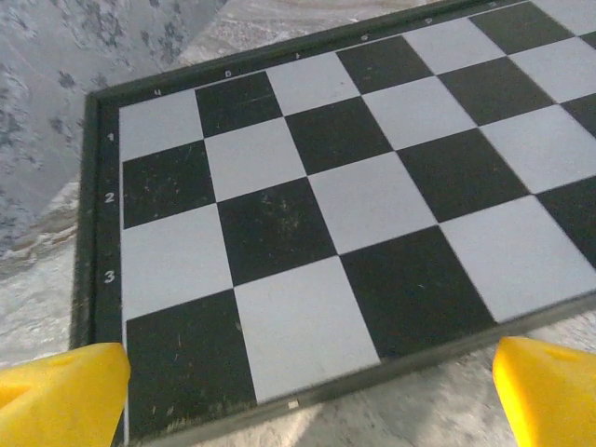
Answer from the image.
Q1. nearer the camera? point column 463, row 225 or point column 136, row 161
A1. point column 463, row 225

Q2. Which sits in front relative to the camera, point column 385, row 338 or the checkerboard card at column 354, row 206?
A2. point column 385, row 338

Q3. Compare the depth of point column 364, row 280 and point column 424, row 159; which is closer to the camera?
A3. point column 364, row 280

